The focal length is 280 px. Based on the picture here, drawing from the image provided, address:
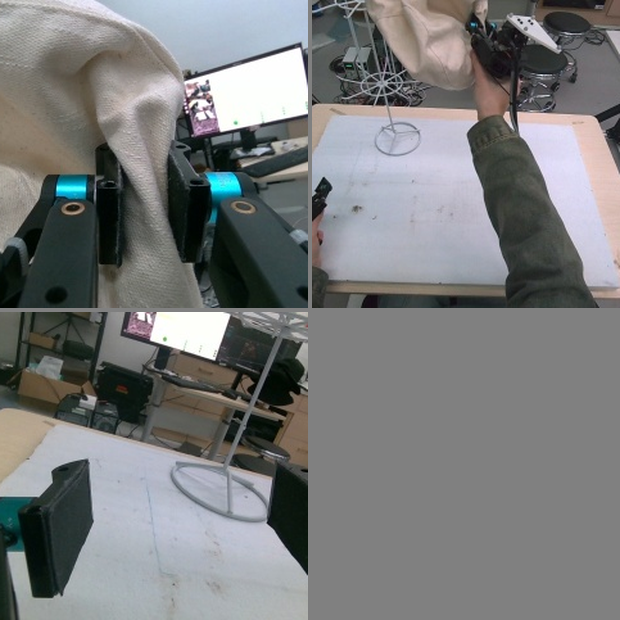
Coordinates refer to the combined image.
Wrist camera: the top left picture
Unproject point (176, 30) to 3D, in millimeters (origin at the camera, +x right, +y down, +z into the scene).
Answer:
(186, -1074, 2468)

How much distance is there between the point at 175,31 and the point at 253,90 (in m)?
1.22

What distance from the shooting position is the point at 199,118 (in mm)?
1664

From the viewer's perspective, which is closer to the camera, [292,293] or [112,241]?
[292,293]

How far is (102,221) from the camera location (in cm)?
8.0

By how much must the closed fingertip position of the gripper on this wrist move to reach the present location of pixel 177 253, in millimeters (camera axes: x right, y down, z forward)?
(15, 24, -26)

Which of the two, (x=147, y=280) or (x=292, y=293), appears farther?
(x=147, y=280)

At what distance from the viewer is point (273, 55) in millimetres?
1493

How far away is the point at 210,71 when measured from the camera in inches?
62.08

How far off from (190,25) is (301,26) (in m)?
0.85

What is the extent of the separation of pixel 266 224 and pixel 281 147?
1.73 metres

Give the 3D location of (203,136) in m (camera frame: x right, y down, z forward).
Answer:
(0.279, -0.101, 1.687)

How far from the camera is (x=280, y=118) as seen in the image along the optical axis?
156.8 cm

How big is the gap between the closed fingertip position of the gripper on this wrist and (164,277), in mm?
43

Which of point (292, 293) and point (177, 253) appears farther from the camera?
point (177, 253)

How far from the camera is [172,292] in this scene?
84 millimetres

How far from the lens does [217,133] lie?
165.8 centimetres

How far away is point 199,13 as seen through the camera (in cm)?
242.6

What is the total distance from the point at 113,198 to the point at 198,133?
64.37 inches

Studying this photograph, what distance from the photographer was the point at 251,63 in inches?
59.92

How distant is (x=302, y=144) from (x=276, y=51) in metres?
0.51

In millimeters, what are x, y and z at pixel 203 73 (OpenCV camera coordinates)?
(264, -441, 1589)

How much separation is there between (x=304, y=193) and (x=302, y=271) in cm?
189.1
